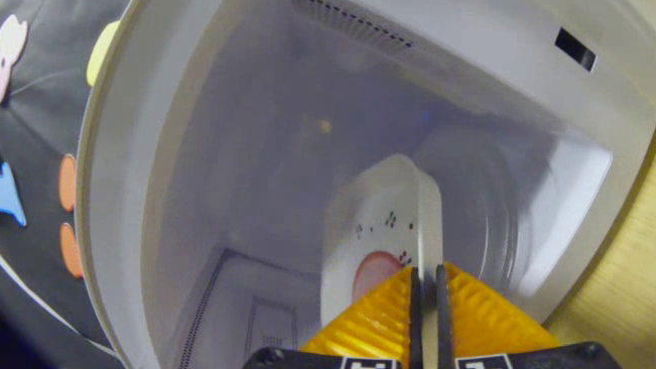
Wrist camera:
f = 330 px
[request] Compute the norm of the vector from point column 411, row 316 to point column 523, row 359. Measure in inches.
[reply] approx. 1.8 in
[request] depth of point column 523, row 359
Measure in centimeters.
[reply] approx. 5.9 cm
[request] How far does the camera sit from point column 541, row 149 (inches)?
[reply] approx. 6.3 in
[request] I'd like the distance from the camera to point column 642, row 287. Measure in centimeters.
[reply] approx. 10.2 cm
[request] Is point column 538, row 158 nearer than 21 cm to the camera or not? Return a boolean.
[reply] true
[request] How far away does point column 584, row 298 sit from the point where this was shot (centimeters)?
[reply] approx. 14.0 cm
